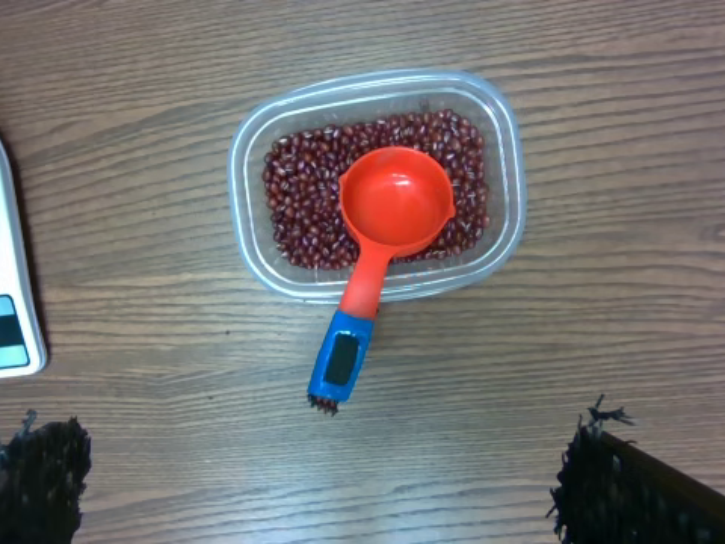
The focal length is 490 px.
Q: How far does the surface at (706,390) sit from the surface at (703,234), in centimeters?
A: 10.4 centimetres
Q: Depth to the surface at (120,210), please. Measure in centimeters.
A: 34.9 centimetres
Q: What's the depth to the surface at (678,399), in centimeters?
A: 34.1 centimetres
